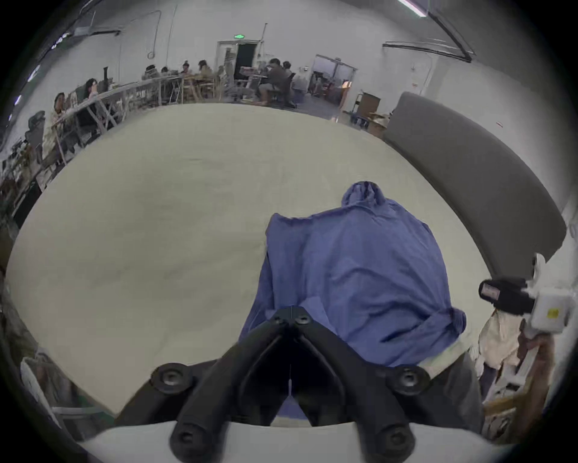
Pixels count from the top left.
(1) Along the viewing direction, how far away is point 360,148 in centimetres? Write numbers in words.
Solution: seventy-eight centimetres
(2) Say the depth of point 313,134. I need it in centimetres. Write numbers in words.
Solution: seventy-three centimetres
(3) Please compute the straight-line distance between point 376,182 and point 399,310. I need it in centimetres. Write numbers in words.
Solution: forty-five centimetres
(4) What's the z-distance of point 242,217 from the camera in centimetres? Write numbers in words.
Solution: thirty centimetres
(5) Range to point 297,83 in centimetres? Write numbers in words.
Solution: four hundred fifty-four centimetres
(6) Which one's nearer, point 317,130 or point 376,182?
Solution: point 376,182
